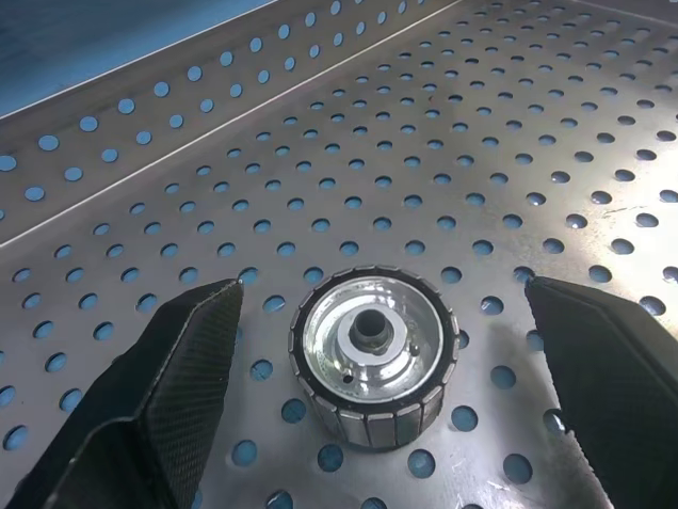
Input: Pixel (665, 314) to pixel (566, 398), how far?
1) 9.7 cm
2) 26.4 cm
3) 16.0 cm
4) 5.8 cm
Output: 4)
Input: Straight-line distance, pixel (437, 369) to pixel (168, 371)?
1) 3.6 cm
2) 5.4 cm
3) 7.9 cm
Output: 2)
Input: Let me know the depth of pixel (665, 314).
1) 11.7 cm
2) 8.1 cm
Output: 1)
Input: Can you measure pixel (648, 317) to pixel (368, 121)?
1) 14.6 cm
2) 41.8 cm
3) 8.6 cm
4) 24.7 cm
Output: 1)
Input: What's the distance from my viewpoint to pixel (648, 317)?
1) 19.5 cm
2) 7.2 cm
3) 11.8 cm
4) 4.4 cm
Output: 2)
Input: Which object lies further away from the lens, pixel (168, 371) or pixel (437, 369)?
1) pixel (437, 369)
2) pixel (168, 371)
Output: 1)
